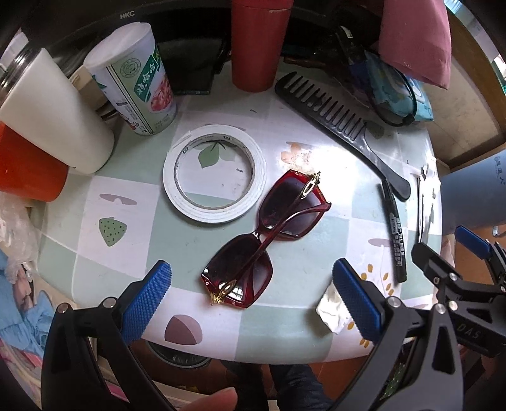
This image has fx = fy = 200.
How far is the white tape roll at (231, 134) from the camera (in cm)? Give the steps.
Physical size ≈ 10.2 cm
Opposite edges: (178, 210), (251, 137)
Size in the image = √((251 − 178)² + (210 − 137)²) = 103 px
Depth = focal length × physical size / size in the image = 200 × 10.2 / 103 = 19.8 cm
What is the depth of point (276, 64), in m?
0.184
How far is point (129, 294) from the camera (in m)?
0.072
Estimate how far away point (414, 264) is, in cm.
18.7
